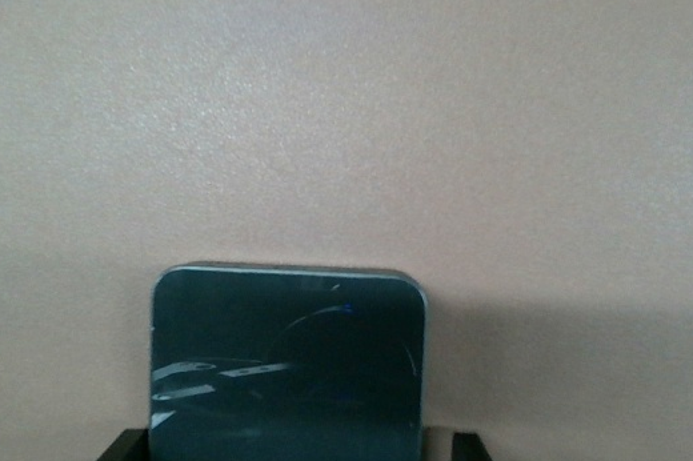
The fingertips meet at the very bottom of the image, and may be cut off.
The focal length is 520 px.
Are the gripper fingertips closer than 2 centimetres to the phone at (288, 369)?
no
